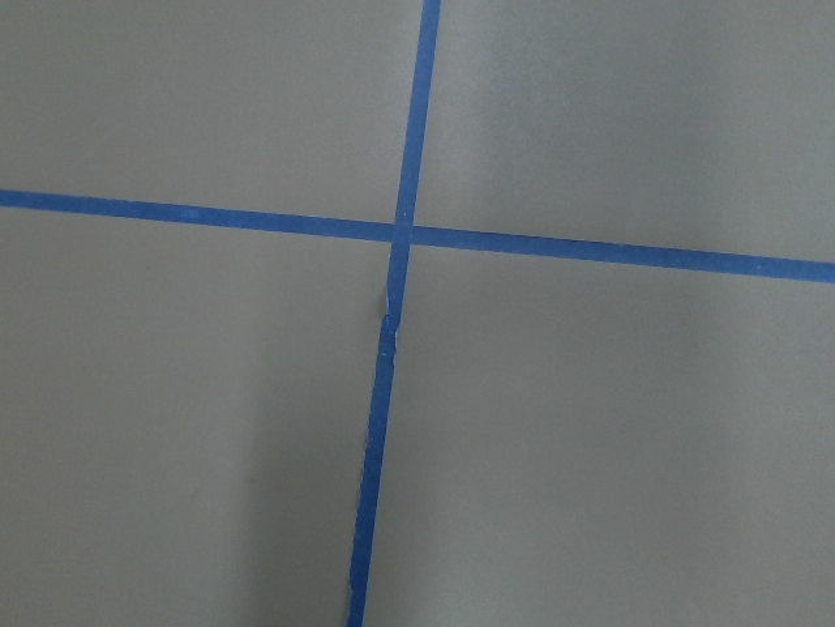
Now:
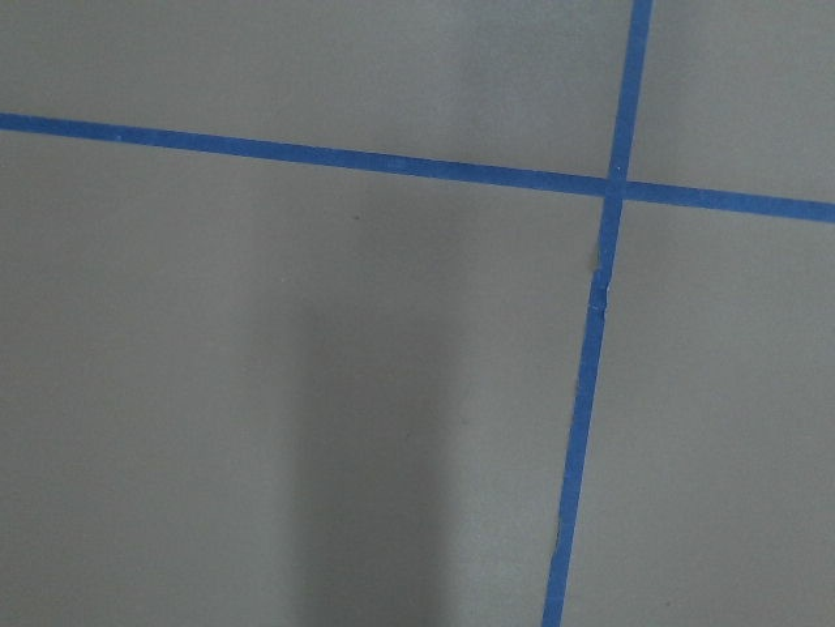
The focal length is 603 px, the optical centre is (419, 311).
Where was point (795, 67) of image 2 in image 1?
[570, 114]
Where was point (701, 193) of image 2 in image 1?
[485, 237]
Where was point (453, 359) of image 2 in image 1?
[240, 412]
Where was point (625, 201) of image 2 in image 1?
[412, 246]
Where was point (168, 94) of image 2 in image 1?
out of view
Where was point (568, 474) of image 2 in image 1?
[358, 537]
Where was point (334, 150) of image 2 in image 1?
[129, 202]
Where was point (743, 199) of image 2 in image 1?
[526, 241]
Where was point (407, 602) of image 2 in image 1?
out of view
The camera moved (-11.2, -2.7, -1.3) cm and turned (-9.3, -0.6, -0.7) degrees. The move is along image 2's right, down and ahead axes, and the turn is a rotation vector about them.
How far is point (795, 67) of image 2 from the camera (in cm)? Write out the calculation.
In image 1: (570, 114)
Lens distortion: small
With the camera's turn undone = (570, 114) rotated by (9.3, 0.6, 0.7) degrees = (591, 0)
Disparity in x = 591 - 795 = -204 px
Pixels from centre = 591 - 419 = 172 px
Depth = (focal length · move right - pixels from centre · move ahead) / disparity = (603 · (-11.2) - 172 · (-1.3)) / (-204) = (-6753.6 - (-223.6)) / (-204) = -6530 / (-204) = 32.0 cm
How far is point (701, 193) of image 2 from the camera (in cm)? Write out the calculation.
In image 1: (485, 237)
Lens distortion: small
With the camera's turn undone = (485, 237) rotated by (9.3, 0.6, 0.7) degrees = (495, 135)
Disparity in x = 495 - 701 = -206 px
Pixels from centre = 495 - 419 = 76 px
Depth = (focal length · move right - pixels from centre · move ahead) / disparity = (603 · (-11.2) - 76 · (-1.3)) / (-206) = (-6753.6 - (-98.8)) / (-206) = -6654.8 / (-206) = 32.3 cm
